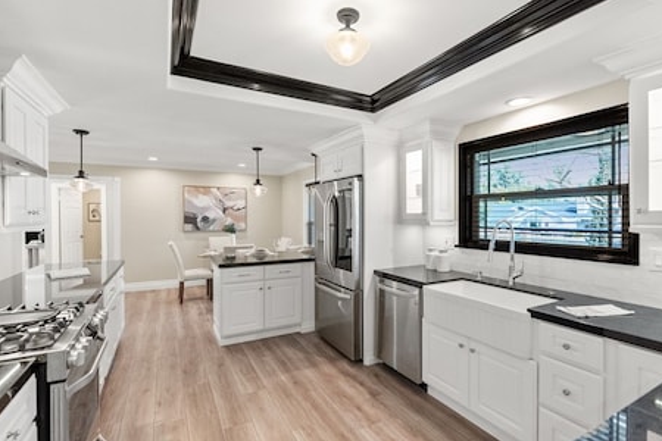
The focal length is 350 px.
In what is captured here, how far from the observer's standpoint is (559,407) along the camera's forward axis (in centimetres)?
183

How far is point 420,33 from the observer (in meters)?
2.04

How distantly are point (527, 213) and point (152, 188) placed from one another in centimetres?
647

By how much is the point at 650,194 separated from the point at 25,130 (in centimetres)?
371

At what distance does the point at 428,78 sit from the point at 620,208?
154 cm

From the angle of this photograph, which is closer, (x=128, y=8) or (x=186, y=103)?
(x=128, y=8)

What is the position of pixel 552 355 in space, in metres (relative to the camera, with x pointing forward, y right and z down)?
(1.85, 1.21, 0.73)

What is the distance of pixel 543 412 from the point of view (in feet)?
6.25

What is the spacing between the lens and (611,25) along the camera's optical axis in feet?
5.05

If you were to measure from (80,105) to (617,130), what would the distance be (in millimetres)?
3975

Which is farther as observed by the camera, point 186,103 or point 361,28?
point 186,103

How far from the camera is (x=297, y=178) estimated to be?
7436 mm

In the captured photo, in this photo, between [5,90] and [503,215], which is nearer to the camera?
[5,90]

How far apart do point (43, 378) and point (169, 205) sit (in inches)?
235

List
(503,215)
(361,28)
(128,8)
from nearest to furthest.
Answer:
1. (128,8)
2. (361,28)
3. (503,215)

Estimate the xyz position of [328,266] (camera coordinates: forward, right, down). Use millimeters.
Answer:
(3894, -4, 506)

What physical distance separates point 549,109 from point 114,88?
10.4ft

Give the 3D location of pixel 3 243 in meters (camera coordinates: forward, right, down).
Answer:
(2.68, -2.34, 0.16)

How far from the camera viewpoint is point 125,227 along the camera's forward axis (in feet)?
21.9

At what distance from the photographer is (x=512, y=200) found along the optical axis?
289cm

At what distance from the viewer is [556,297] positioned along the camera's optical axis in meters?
2.23

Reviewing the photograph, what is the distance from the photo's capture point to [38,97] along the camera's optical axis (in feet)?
8.29

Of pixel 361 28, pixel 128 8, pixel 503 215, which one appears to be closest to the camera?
pixel 128 8
